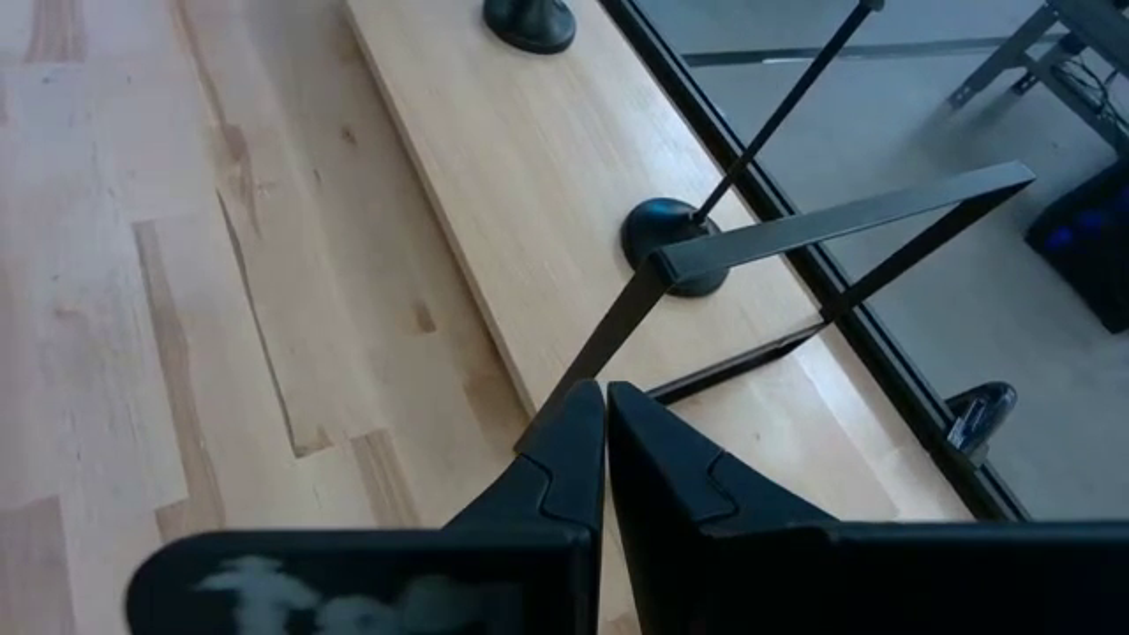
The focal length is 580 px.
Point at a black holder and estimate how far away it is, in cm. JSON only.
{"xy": [547, 29], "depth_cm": 40.8}
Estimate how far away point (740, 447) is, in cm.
34.3
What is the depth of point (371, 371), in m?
0.30
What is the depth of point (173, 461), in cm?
25.2
